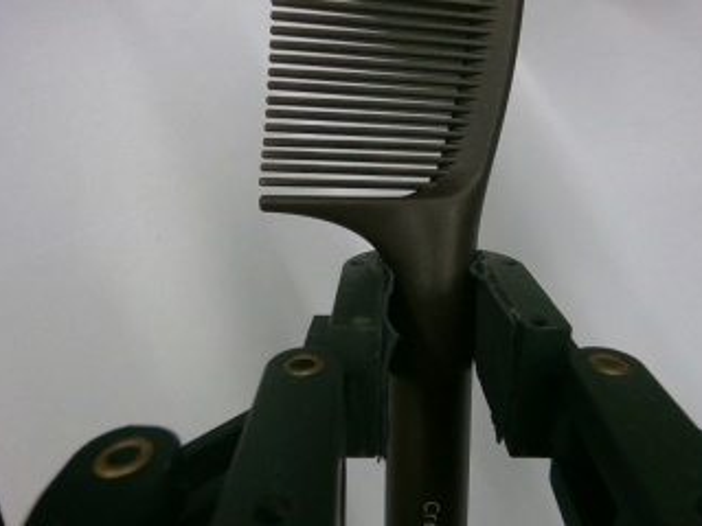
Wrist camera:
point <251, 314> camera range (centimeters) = 19
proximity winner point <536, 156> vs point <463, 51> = point <463, 51>
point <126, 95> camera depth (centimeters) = 21
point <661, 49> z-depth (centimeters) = 21
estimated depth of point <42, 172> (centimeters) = 20
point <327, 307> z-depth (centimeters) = 19
